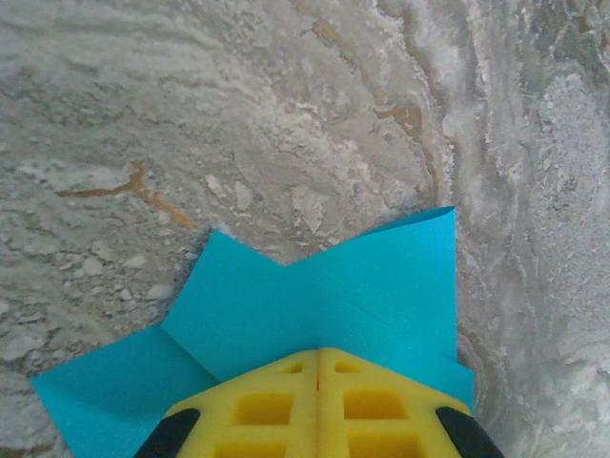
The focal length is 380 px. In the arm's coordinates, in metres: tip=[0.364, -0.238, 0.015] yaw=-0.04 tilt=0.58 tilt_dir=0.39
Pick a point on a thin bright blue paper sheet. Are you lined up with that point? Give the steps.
Thin bright blue paper sheet: pixel (314, 296)
Spot straight below the gripper: (313, 368)
Error right in the image ≈ -0.001 m
Error up in the image ≈ 0.020 m
Image right, in the arm's axes = (cos(yaw), sin(yaw)) = (cos(-0.04), sin(-0.04)) = (0.999, -0.040)
Image up, in the arm's axes = (-sin(yaw), cos(yaw)) = (0.040, 0.999)
Move = error right × image right + error up × image up = -0.001 × (0.999, -0.040) + 0.020 × (0.040, 0.999) = (0.000, 0.020) m
New position = tip + move = (0.364, -0.238) + (0.000, 0.020) = (0.364, -0.218) m
Distance to move = √(0.000² + 0.020²) = 0.02000 m
Lined up (within 0.02 m)? 0.02000 ≥ 0.02, so no
